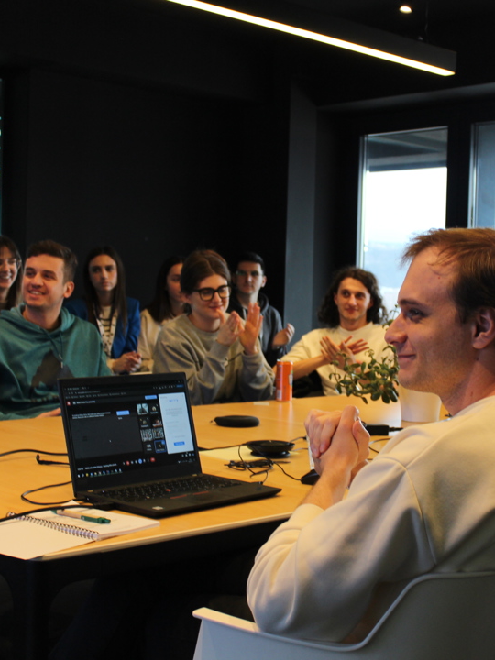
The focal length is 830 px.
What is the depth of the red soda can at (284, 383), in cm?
364.6
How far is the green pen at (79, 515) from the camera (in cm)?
165.8
